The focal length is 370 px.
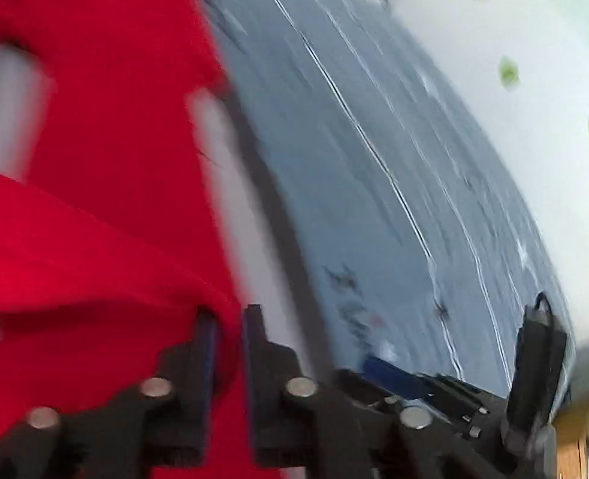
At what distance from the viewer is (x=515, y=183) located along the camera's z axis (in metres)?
1.01

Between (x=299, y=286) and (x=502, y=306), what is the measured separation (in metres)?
0.46

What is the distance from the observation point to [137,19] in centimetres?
32.1

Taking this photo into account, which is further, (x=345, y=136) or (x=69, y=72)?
(x=345, y=136)

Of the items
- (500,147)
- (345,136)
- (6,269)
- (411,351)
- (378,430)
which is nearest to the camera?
(378,430)

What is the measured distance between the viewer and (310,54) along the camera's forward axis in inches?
23.01

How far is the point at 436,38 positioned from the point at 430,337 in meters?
1.18

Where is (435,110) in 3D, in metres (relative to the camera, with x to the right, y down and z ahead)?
(0.356, -0.302, 0.818)

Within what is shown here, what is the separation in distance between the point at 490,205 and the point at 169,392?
837 millimetres

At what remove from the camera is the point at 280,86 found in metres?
0.48

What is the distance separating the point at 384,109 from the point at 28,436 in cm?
68.6

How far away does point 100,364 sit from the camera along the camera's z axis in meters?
0.14

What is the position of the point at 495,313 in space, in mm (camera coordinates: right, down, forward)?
(353, 131, 564)

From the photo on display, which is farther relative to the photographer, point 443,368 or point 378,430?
point 443,368

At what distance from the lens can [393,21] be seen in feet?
3.57

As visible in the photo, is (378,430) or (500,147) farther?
(500,147)

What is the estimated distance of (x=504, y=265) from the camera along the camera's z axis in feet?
2.19

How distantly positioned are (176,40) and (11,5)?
7.77 inches

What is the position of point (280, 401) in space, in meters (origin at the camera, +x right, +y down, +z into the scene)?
(-0.002, 0.038, 0.080)

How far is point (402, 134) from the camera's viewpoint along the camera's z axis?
2.073 feet

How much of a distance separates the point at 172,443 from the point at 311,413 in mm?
30

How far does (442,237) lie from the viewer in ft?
1.79

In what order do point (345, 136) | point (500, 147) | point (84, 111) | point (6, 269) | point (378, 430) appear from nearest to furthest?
point (378, 430) < point (6, 269) < point (84, 111) < point (345, 136) < point (500, 147)
